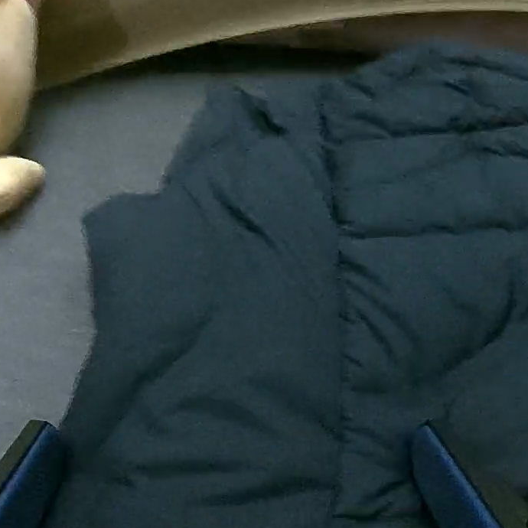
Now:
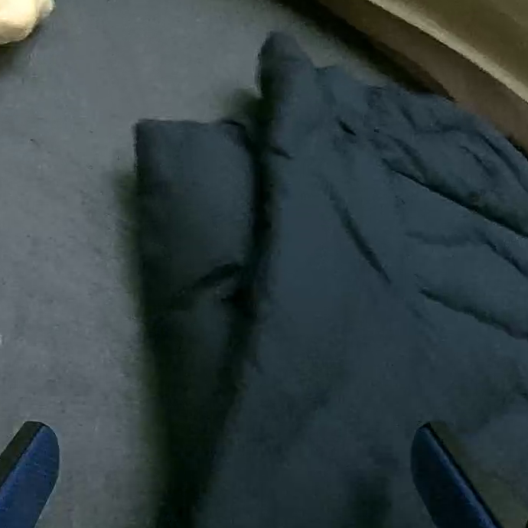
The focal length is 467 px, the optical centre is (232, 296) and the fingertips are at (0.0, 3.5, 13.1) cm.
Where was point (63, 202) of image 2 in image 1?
[50, 297]
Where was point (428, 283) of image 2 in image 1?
[367, 224]
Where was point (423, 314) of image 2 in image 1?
[349, 258]
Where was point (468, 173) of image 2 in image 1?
[441, 101]
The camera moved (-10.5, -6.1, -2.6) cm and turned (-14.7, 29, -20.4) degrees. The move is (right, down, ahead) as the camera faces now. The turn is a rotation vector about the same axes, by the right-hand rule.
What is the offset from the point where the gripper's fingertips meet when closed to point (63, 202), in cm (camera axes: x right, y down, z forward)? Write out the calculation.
In image 1: (50, 297)
Lens distortion: noticeable, but triangulation still works here
With the camera's turn undone = (50, 297) rotated by (14.7, -29, 20.4) degrees = (-306, -13)
Shift in x = -306 − 63 = -369 px
Pixels from centre = -306 − 232 = -538 px
Depth = (focal length × move right − pixels from centre × move ahead) ÷ shift = (467 × (-10.5) − (-538) × (-2.6)) ÷ (-369) = (-4903.5 − 1398.8) ÷ (-369) = -6302.3 ÷ (-369) = 17.1 cm
Right of the camera ≈ -6.6 cm
Down from the camera ≈ -3.7 cm
From the fingertips = (right, down, depth) − fingertips = (-6.6, -3.7, 17.1) − (0.0, 3.5, 13.1) = (-6.6, -7.2, 4.0) cm
Between the fingers? no
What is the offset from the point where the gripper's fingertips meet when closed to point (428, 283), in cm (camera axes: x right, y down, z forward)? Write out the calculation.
In image 1: (367, 224)
Lens distortion: noticeable, but triangulation still works here
With the camera's turn undone = (367, 224) rotated by (14.7, -29, 20.4) degrees = (170, 110)
Shift in x = 170 − 428 = -258 px
Pixels from centre = 170 − 232 = -62 px
Depth = (focal length × move right − pixels from centre × move ahead) ÷ shift = (467 × (-10.5) − (-62) × (-2.6)) ÷ (-258) = (-4903.5 − 161.2) ÷ (-258) = -5064.7 ÷ (-258) = 19.6 cm
Right of the camera ≈ 8.7 cm
Down from the camera ≈ -0.6 cm
From the fingertips = (right, down, depth) − fingertips = (8.7, -0.6, 19.6) − (0.0, 3.5, 13.1) = (8.7, -4.1, 6.5) cm
Between the fingers? no
